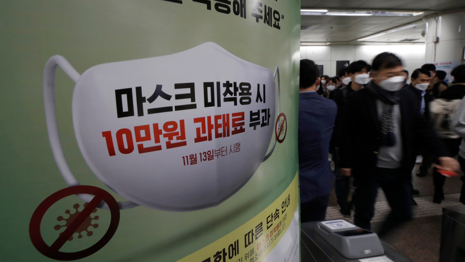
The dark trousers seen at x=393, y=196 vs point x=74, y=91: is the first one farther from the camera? Yes
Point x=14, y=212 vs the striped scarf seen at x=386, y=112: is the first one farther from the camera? No
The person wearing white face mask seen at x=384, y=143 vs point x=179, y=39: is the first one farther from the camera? Yes
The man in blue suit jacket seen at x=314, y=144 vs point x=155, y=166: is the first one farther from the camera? Yes
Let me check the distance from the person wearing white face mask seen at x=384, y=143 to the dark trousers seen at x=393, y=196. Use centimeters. 47.7 centimeters
